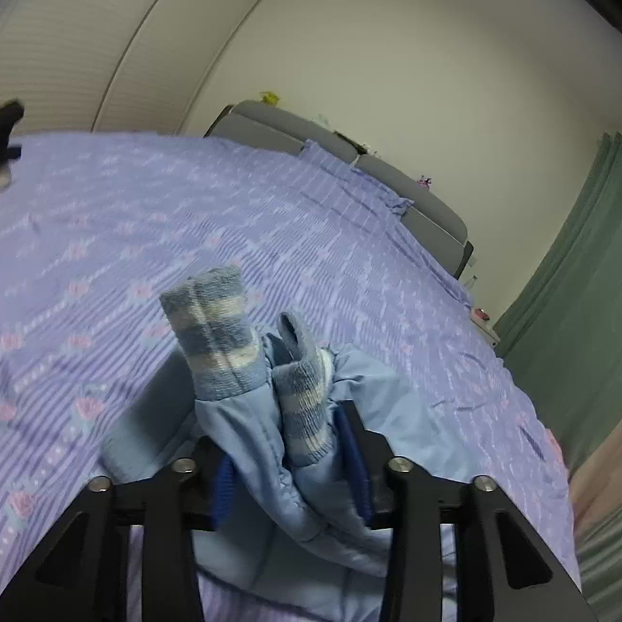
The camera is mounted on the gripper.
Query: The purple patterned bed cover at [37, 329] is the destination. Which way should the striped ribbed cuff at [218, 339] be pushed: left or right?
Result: left
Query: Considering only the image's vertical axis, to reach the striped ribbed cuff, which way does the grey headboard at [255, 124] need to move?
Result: down
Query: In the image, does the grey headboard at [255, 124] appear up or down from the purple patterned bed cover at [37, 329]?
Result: up
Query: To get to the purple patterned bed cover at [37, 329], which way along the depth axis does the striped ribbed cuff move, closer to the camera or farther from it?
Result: farther
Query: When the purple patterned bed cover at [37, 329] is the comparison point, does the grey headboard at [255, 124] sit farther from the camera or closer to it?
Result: farther
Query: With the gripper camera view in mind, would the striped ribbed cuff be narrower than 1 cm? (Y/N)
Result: N
